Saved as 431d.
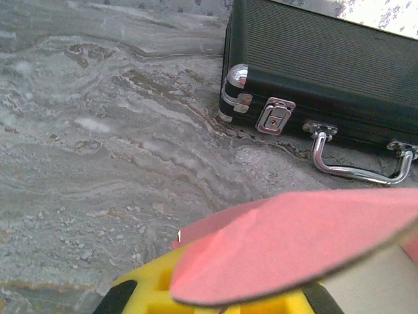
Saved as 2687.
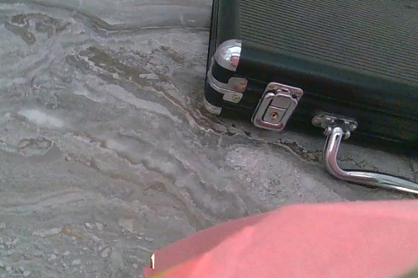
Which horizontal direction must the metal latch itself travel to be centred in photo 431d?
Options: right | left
left
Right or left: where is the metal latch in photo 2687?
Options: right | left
right
